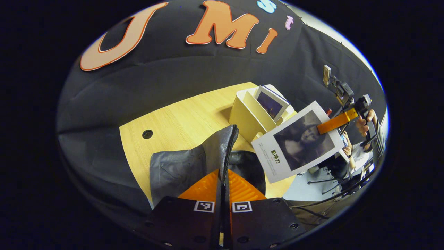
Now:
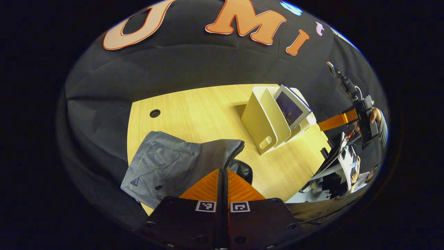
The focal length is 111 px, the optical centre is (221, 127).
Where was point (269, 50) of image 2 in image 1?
[242, 53]
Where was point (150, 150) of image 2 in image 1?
[163, 171]
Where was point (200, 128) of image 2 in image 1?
[197, 139]
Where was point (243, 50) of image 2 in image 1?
[219, 57]
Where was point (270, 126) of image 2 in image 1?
[258, 123]
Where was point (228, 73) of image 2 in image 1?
[206, 81]
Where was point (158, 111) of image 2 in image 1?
[149, 131]
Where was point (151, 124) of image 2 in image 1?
[148, 145]
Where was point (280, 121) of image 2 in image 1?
[265, 117]
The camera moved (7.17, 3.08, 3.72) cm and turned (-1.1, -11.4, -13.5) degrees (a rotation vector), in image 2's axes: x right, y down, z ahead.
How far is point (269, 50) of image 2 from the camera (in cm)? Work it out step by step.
Match in image 1: (242, 53)
Lens distortion: too large to triangulate
Depth ≈ 46.1 cm
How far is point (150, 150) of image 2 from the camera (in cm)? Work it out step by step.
Match in image 1: (163, 171)
Lens distortion: too large to triangulate
Depth ≈ 34.6 cm
